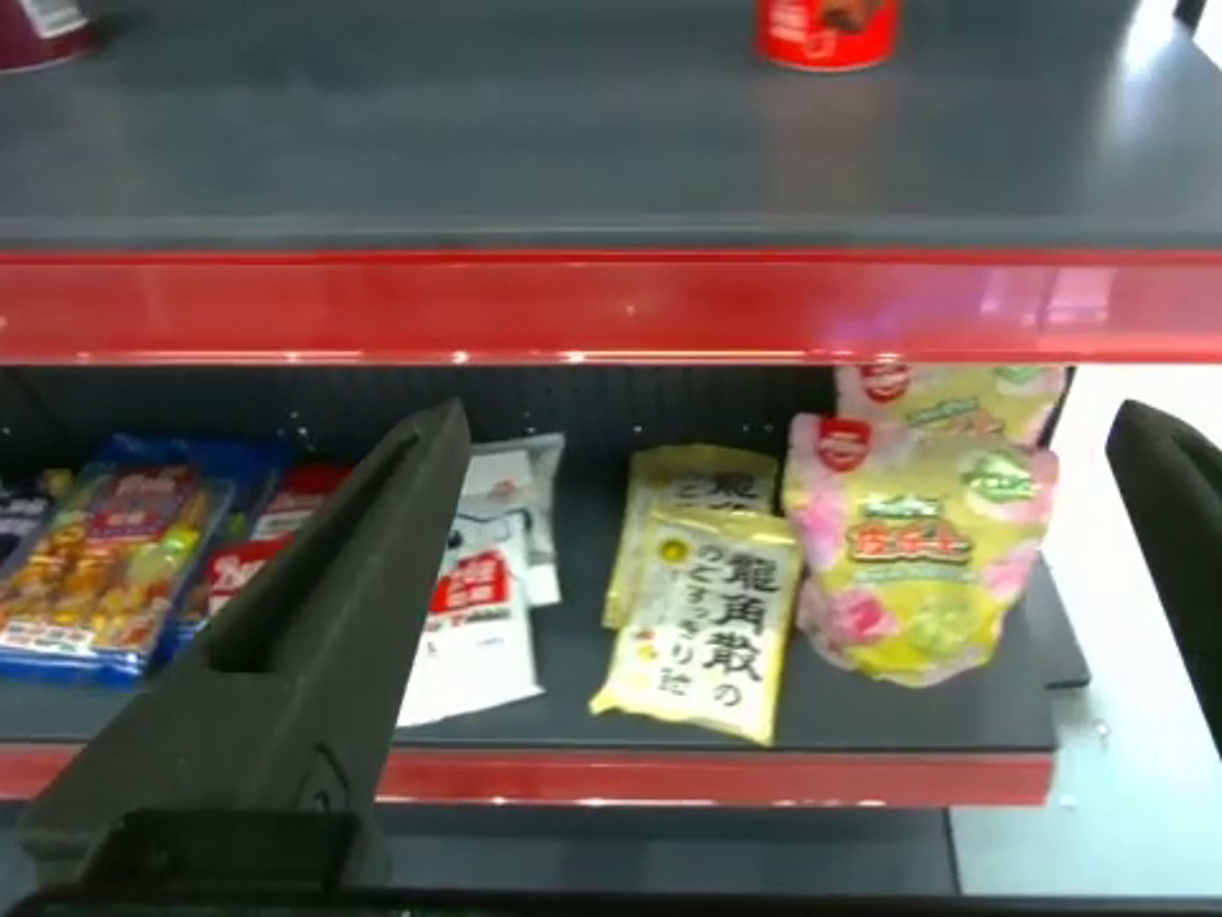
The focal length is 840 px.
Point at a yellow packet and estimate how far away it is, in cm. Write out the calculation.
Position in the image: (698, 661)
Edge pixels: (631, 604), (789, 634)
Size in the image = sqrt((789 - 631)^2 + (634 - 604)^2) = 161 px
Real size: about 12.2 cm
Depth = focal length * real size / size in the image = 840 * 12.2 / 161 = 63.7 cm
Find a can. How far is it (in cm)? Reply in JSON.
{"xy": [851, 39], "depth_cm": 38.4}
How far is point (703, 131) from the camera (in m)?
0.353
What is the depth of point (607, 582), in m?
0.693
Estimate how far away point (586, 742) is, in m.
0.606
